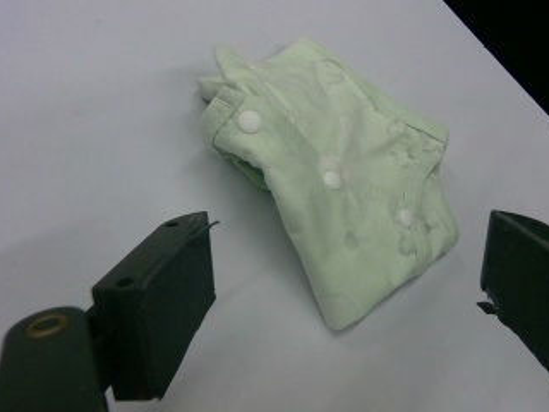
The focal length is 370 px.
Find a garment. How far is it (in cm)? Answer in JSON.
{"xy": [330, 146], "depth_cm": 18.3}
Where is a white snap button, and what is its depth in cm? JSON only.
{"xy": [249, 117], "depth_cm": 15.1}
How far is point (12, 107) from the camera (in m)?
0.150
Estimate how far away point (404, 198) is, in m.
0.196
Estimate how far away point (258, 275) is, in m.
0.164
